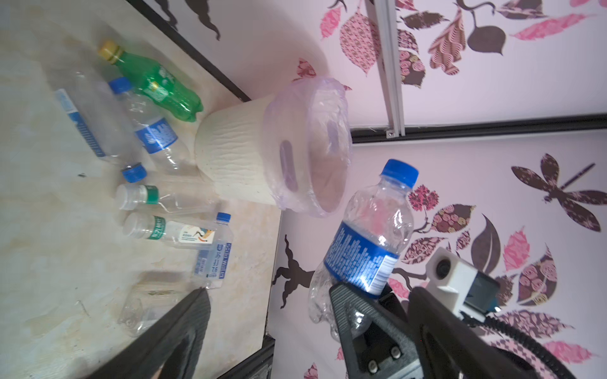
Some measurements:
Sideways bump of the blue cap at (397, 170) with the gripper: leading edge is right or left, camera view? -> Right
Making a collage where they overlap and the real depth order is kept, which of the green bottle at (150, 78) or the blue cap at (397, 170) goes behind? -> The green bottle
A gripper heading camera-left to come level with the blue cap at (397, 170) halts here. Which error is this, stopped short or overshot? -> Overshot
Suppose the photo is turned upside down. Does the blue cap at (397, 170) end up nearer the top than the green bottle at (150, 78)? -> Yes
